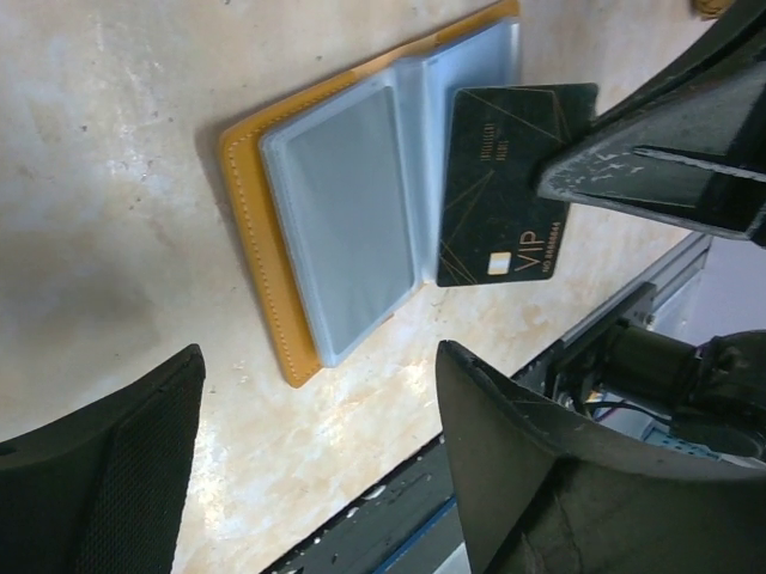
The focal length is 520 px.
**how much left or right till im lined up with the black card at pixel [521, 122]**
right by 7.5 centimeters

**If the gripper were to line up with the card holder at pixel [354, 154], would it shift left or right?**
right

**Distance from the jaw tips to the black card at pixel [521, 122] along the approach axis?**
9.3 centimeters

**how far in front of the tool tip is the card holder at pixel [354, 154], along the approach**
6.5 centimeters

